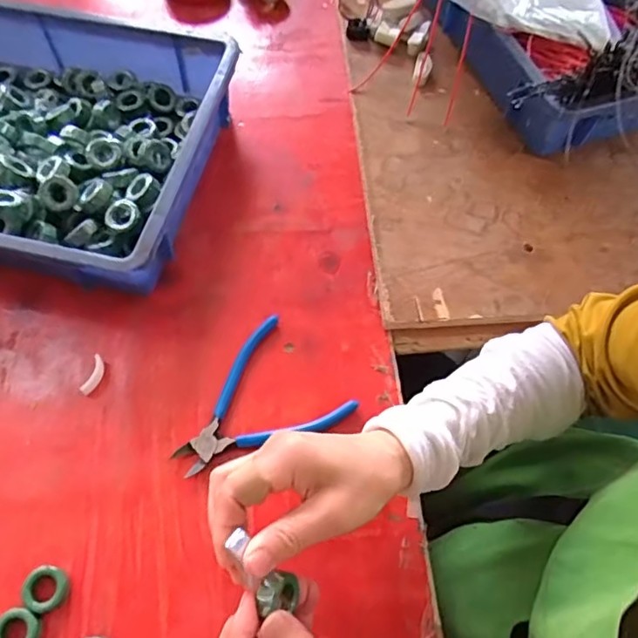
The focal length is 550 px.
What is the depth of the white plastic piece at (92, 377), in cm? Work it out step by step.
Edge pixels: (102, 357), (84, 396)
Real span across the view ~ 3.7 cm
Span in pixels = sqrt((102 - 84)**2 + (396 - 357)**2) = 43 px
Depth = focal length * real span / span in pixels = 550 * 3.7 / 43 = 47.3 cm
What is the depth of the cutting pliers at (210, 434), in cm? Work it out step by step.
Edge pixels: (172, 457), (358, 403)
Real span across the view ~ 16.4 cm
Span in pixels = sqrt((358 - 172)**2 + (457 - 403)**2) = 194 px
Depth = focal length * real span / span in pixels = 550 * 16.4 / 194 = 46.5 cm
